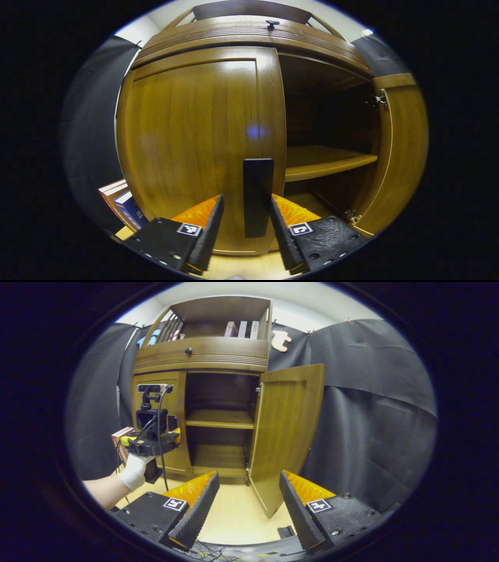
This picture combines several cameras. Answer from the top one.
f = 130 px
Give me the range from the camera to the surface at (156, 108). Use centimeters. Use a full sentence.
The distance from the camera to the surface at (156, 108) is 12.5 cm.
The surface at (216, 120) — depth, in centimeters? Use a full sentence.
The surface at (216, 120) has a depth from the camera of 13.4 cm.
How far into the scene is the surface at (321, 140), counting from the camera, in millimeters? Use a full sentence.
From the lens, the surface at (321, 140) is about 434 mm away.
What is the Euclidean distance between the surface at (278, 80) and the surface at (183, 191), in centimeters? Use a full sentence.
The surface at (278, 80) and the surface at (183, 191) sit about 20.7 cm from each other.
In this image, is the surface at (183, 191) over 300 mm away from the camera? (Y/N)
N
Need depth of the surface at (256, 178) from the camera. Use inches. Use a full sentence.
Looking through the camera, the surface at (256, 178) is about 4.8 in away.
